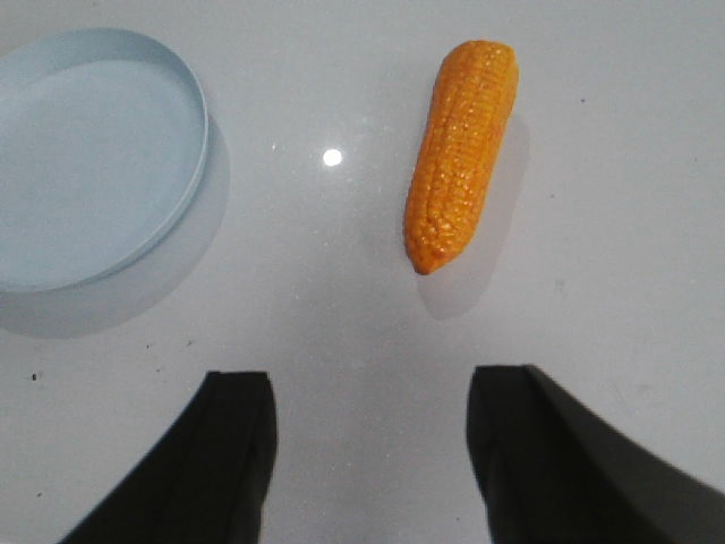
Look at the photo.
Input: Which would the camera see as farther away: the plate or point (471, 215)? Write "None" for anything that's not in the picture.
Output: The plate
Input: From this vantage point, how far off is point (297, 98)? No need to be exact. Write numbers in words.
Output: Thirty-six centimetres
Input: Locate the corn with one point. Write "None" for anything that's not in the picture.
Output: (463, 153)
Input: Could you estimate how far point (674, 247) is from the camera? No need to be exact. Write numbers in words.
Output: Twenty-nine centimetres
